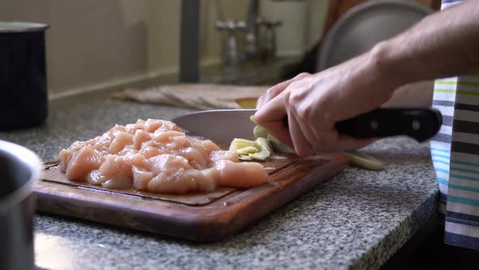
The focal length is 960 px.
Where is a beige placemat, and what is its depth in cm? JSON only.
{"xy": [194, 95], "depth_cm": 165.2}
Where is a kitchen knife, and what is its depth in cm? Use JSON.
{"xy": [352, 128], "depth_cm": 105.1}
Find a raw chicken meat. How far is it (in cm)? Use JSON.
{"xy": [156, 161], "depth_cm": 103.8}
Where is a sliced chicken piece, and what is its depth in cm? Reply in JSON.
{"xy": [241, 174], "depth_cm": 103.7}
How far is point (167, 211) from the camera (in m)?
0.96
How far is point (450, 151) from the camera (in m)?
1.12
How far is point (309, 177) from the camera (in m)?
1.11
